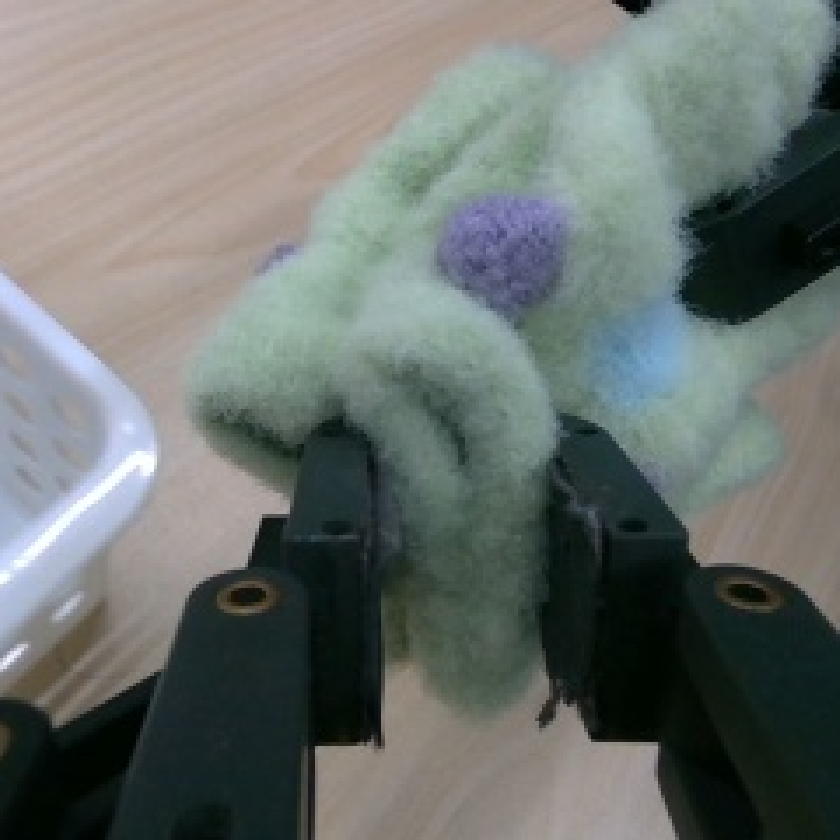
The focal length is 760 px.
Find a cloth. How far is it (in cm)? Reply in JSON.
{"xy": [512, 351], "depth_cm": 8.5}
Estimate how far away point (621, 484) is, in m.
0.080
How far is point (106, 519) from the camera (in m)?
0.119
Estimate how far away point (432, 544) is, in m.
0.091
